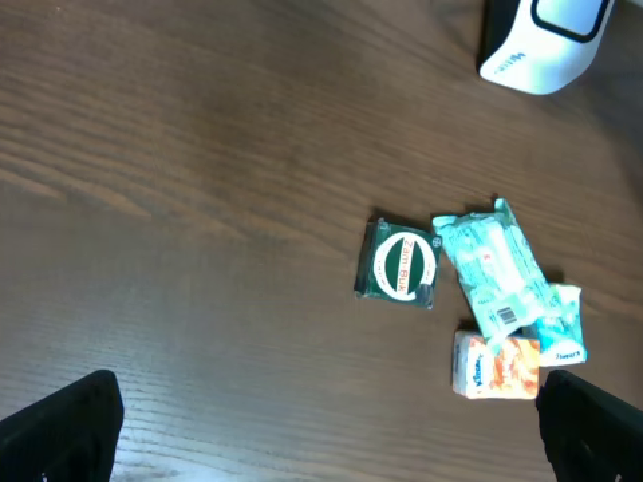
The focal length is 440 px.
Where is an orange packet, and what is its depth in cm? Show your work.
Pixel: (498, 364)
Edges: (451, 364), (537, 366)
Size in pixels = √((537 - 451)² + (366 - 364)²) = 86 px
True size ≈ 7.6 cm
Depth = focal length · true size / size in pixels = 440 · 7.6 / 86 = 38.9 cm
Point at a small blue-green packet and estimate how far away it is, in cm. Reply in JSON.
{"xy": [560, 328], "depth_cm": 39.2}
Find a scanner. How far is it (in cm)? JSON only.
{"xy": [543, 48], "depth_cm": 36.2}
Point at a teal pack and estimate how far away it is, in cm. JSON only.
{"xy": [493, 268], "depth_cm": 37.4}
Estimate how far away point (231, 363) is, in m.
0.339
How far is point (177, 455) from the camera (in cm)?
32.4
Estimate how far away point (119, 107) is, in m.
0.323
